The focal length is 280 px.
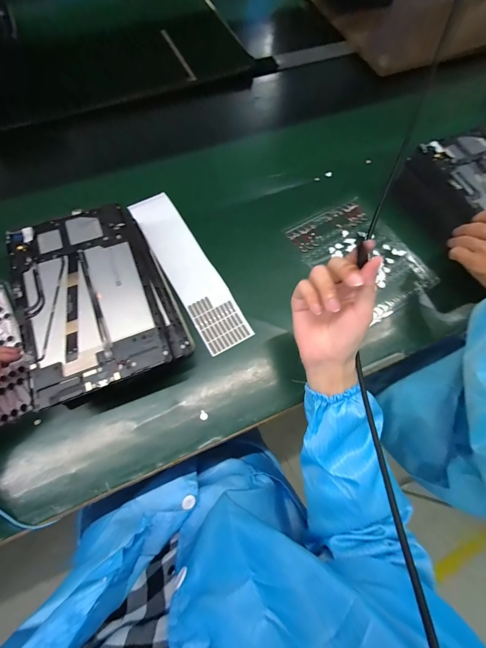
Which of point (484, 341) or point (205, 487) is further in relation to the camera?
point (205, 487)

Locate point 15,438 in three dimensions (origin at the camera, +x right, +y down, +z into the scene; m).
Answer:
(-0.287, 0.145, 0.354)

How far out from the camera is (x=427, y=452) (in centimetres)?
54.8

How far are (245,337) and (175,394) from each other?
127 mm

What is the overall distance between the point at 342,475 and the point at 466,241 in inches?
13.52

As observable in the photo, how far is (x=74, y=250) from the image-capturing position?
1.172 feet

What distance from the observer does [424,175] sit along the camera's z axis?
470mm

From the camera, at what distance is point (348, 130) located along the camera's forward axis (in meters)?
0.588

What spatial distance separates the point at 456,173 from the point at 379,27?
0.669 metres

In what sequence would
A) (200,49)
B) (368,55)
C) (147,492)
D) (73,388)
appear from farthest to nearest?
1. (368,55)
2. (200,49)
3. (147,492)
4. (73,388)

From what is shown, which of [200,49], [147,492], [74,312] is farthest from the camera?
[200,49]

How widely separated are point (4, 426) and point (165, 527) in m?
0.245

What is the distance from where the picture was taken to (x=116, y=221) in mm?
378

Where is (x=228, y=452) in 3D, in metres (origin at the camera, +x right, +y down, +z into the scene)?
(-0.029, 0.248, 0.545)

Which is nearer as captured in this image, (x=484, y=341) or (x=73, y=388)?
(x=73, y=388)

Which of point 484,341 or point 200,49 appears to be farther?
point 200,49

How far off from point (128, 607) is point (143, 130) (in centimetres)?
87.8

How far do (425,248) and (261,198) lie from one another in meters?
0.309

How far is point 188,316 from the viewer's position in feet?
1.367

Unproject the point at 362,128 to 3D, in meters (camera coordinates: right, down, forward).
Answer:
(0.253, -0.413, 0.592)

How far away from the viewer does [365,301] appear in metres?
0.267

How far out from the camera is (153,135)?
695 millimetres

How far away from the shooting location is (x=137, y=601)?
32.7 cm
